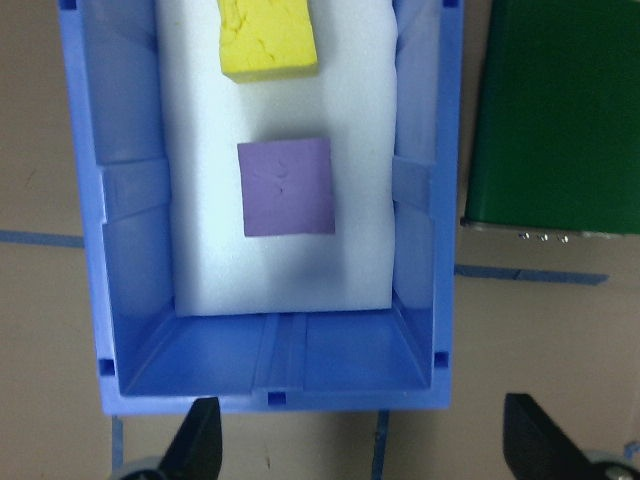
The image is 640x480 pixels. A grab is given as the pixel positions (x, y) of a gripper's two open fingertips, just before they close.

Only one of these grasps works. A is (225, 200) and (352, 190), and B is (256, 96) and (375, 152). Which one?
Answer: A

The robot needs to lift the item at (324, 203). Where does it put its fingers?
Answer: [[232, 188], [345, 184]]

